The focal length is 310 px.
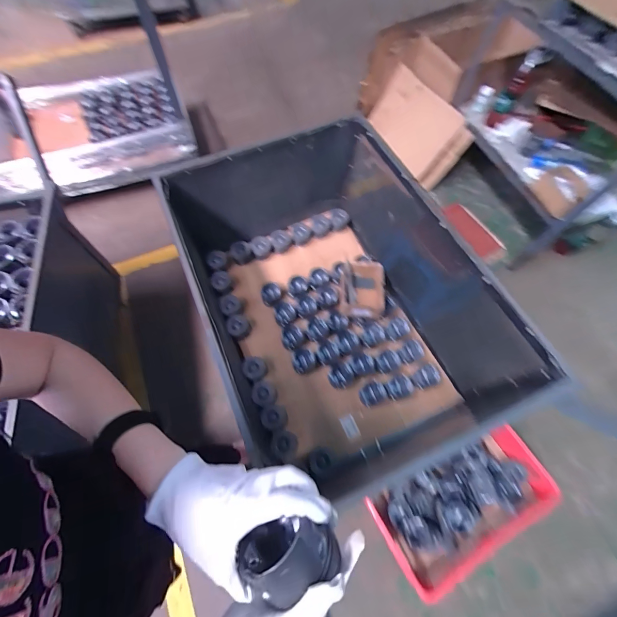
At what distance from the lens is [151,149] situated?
5.128 ft

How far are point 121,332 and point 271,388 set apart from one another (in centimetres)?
76.5

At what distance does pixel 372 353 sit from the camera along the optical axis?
3.986ft

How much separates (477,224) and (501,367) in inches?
20.19

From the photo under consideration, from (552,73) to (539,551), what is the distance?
77.49 inches

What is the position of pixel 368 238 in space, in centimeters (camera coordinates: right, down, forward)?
(26.6, -31.6, 141.9)

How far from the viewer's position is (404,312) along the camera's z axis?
4.342 feet

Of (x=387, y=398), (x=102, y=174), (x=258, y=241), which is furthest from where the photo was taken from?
(x=102, y=174)

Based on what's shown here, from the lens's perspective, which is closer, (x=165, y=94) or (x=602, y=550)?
(x=602, y=550)

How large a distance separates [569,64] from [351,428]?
167.6cm

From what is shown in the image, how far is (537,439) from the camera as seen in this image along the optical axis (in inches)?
62.40

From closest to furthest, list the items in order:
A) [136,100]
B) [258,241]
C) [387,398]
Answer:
[387,398] → [258,241] → [136,100]

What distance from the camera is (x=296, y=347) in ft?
3.931

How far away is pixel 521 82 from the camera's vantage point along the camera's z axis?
1.417m

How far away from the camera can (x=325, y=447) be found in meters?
1.095

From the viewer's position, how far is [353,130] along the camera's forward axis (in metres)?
1.170

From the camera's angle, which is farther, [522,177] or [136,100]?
[136,100]

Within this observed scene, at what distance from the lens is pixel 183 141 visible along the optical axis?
160.6cm

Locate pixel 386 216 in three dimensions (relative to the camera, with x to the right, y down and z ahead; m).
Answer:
(0.327, -0.391, 1.339)

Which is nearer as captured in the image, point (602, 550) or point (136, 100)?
point (602, 550)

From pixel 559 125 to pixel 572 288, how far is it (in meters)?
0.906

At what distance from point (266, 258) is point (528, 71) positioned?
1357 millimetres

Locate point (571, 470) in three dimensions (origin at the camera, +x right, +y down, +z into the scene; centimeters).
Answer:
(101.7, 63.0, 125.5)
